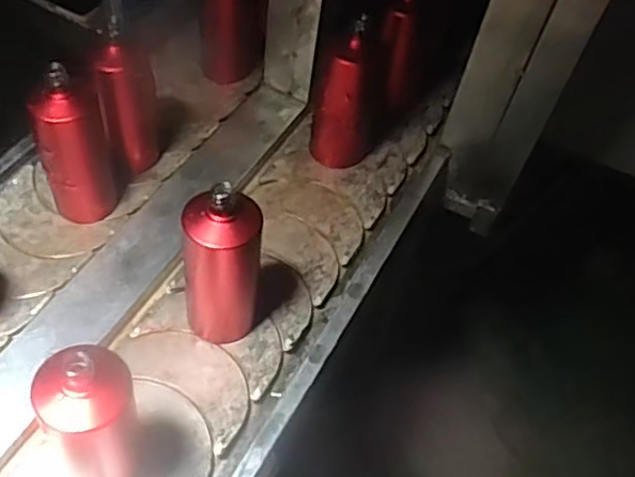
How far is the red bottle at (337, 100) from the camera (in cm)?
89.7
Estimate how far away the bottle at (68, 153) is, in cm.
82.3
